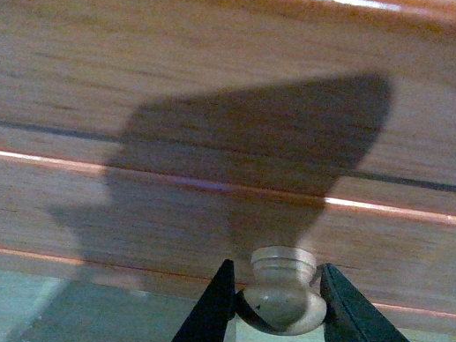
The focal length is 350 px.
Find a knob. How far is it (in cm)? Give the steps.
Pixel: (280, 295)
Edge pixels: (273, 246), (291, 335)
Apparent size = sqrt((291 - 273)^2 + (335 - 246)^2) = 91 px
Real size: about 2.3 cm
Distance from the camera = focal length * real size / apparent size = 350 * 2.3 / 91 = 8.8 cm
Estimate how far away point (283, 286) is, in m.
0.086
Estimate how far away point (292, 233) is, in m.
0.086
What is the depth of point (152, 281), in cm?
13.8
